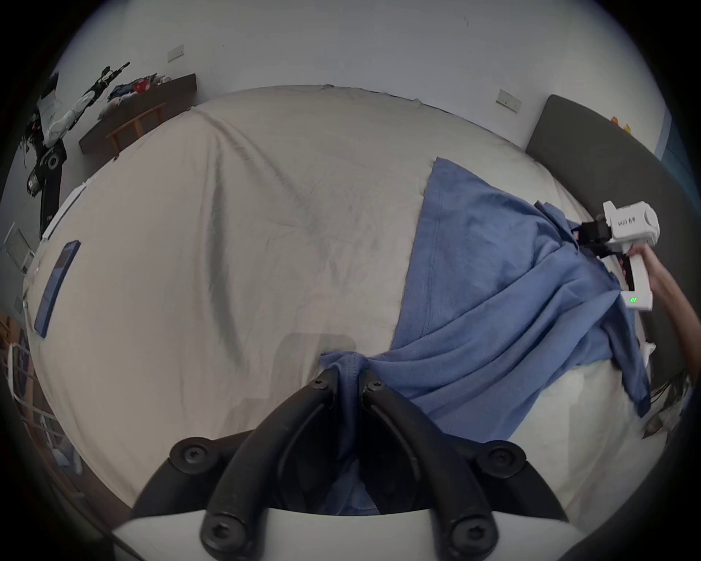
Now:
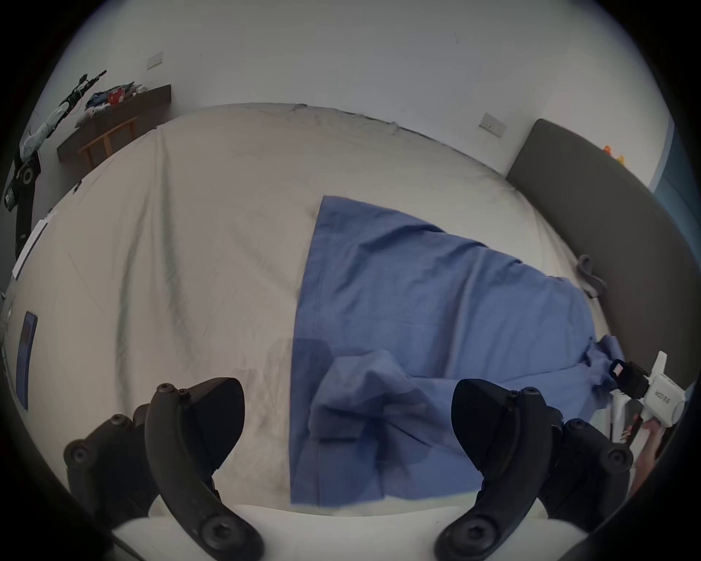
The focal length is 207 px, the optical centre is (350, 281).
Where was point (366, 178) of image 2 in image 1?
[408, 131]
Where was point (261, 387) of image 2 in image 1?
[368, 226]
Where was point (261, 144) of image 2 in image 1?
[311, 109]
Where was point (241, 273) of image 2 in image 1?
[333, 168]
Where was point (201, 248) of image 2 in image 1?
[291, 157]
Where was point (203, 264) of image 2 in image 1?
[297, 165]
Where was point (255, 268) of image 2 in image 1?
[344, 166]
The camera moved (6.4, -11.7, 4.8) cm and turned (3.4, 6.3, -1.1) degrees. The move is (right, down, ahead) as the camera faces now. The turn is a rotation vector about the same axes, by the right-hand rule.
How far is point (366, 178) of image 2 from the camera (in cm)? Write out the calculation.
In image 1: (408, 131)
Lens distortion: too large to triangulate
Depth by eye ≈ 36.2 cm
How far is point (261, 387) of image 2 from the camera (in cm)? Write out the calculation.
In image 1: (368, 226)
Lens distortion: too large to triangulate
Depth by eye ≈ 13.4 cm
